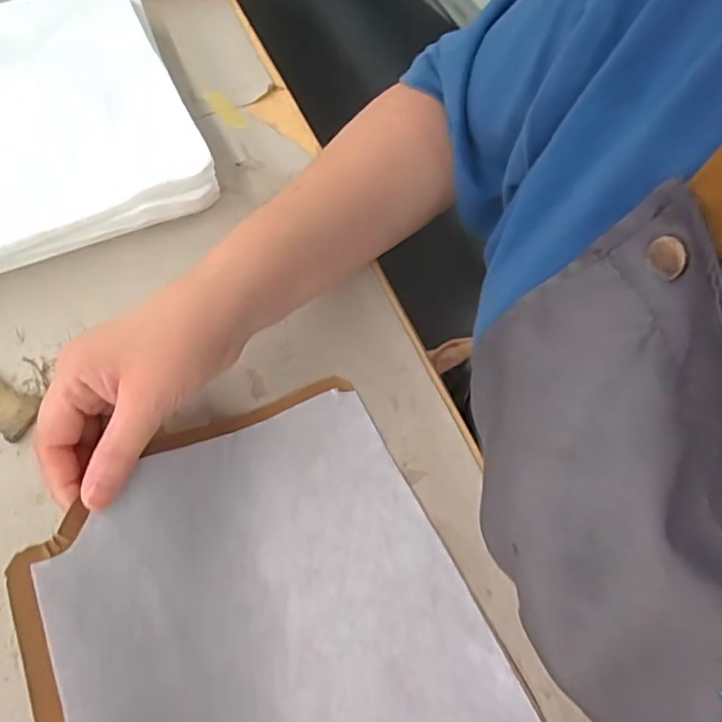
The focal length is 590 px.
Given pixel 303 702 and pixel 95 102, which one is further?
pixel 95 102

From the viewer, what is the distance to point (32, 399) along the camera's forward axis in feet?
1.082

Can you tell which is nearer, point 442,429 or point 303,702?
point 303,702

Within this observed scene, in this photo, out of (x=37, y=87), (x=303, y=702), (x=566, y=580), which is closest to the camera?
(x=566, y=580)

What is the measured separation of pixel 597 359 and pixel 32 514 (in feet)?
0.975

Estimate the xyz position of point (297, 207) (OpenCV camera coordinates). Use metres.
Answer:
(-0.038, -0.085, 0.320)

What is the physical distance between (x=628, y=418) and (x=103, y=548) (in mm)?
229

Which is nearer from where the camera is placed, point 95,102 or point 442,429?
point 442,429

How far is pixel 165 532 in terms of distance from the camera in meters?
0.287

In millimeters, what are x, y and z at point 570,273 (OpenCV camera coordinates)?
(82, -37, 258)

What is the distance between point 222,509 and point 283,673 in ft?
0.277

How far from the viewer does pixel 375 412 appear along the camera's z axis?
36.3cm

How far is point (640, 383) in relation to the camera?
233mm

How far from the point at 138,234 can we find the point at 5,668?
0.273 meters

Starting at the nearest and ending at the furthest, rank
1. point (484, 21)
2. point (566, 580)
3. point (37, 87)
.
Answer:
point (566, 580) < point (484, 21) < point (37, 87)

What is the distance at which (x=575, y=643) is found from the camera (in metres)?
0.236

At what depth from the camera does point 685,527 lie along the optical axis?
222mm

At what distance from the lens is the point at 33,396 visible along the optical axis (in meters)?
0.331

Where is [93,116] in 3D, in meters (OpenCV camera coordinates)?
(-0.201, -0.183, 0.403)

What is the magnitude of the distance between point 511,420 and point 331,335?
5.99 inches

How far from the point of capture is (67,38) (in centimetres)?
41.2

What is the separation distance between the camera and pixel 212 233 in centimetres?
40.7

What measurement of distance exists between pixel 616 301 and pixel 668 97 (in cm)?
7.2
